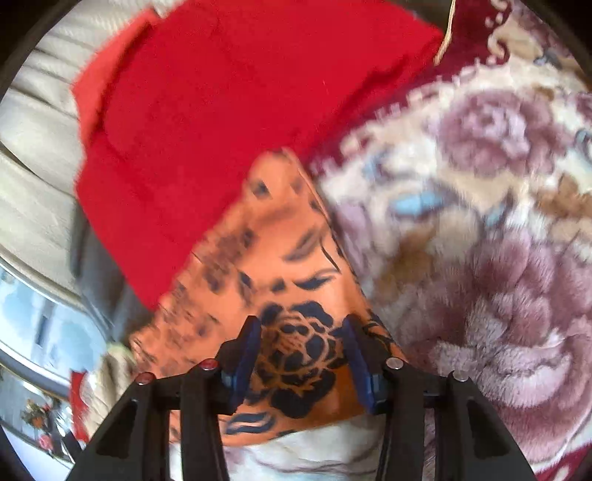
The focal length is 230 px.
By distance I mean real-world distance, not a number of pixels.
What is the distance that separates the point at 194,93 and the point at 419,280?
0.447 m

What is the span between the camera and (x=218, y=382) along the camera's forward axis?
0.239 ft

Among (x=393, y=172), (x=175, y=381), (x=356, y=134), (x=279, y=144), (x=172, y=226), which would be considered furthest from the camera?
(x=172, y=226)

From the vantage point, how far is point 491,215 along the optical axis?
0.098 metres

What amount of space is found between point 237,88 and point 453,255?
0.381 metres

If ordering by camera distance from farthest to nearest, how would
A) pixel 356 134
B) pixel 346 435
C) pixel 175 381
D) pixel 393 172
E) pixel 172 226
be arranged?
1. pixel 172 226
2. pixel 356 134
3. pixel 393 172
4. pixel 346 435
5. pixel 175 381

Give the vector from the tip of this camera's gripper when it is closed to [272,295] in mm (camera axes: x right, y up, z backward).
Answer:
(-18, 13, -20)

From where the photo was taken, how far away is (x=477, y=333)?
82mm

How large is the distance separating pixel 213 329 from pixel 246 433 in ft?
0.311

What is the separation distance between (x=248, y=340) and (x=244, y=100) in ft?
1.175

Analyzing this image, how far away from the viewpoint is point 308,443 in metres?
0.104

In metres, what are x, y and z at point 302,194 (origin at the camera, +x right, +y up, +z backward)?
(0.004, 0.055, -0.186)

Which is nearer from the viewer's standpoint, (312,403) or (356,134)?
(312,403)

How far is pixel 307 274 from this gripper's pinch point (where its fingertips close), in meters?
0.030

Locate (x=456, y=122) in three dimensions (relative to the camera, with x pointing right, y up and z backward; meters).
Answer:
(0.144, 0.125, -0.141)

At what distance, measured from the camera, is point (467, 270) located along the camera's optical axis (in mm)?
100

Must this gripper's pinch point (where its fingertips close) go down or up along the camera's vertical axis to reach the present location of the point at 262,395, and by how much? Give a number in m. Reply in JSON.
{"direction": "down", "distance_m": 0.043}

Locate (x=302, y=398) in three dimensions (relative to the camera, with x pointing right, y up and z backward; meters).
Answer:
(0.002, -0.074, -0.104)

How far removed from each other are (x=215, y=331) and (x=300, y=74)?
358 millimetres

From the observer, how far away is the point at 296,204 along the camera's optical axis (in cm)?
18.5

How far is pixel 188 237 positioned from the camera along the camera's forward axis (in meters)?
0.407

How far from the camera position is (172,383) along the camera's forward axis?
69 millimetres

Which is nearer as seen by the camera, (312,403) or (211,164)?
(312,403)

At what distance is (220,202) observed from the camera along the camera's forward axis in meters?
0.363

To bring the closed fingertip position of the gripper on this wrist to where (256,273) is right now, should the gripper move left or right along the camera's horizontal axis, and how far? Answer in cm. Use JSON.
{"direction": "left", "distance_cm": 3.2}

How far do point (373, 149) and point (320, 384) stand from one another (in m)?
0.212

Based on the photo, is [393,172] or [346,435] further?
[393,172]
